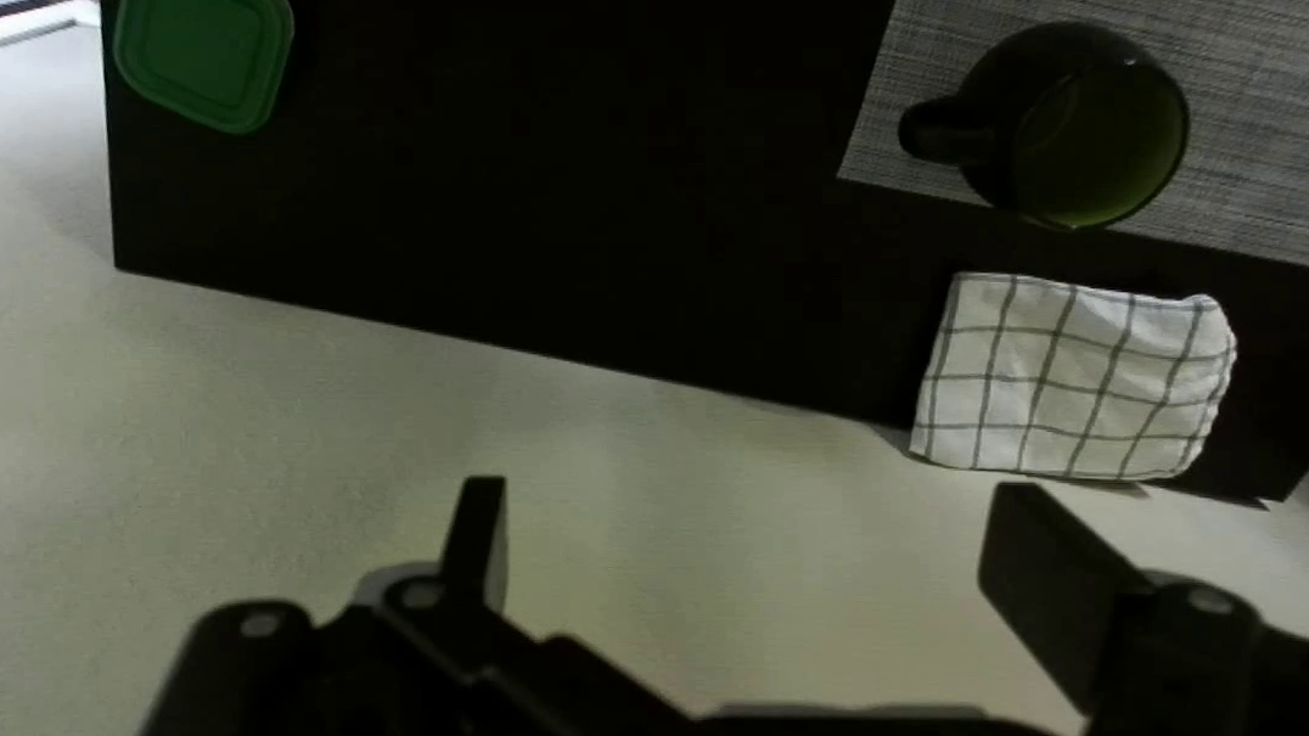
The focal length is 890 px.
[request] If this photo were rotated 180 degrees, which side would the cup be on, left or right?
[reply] left
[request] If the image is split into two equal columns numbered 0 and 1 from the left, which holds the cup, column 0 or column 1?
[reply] column 1
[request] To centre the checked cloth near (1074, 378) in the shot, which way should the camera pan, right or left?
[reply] right
